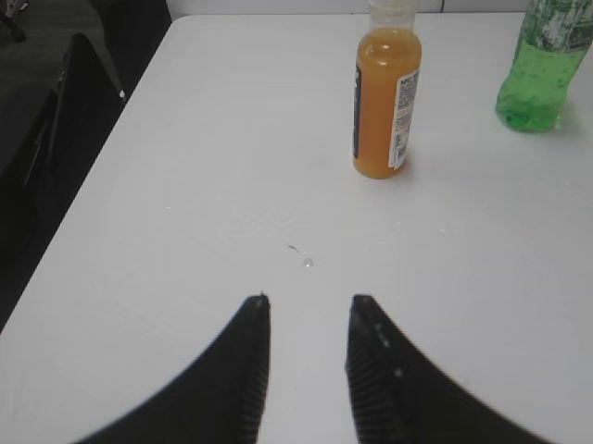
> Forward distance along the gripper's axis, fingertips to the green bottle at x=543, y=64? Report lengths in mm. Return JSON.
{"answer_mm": 332}
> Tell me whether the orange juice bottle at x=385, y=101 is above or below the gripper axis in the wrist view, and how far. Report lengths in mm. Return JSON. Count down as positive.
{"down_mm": -25}
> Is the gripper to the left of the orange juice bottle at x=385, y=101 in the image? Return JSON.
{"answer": true}
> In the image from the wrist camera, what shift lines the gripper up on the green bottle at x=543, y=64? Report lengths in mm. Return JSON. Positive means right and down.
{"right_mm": 215, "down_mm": -50}
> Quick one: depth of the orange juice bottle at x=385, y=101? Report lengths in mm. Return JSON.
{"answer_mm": 370}
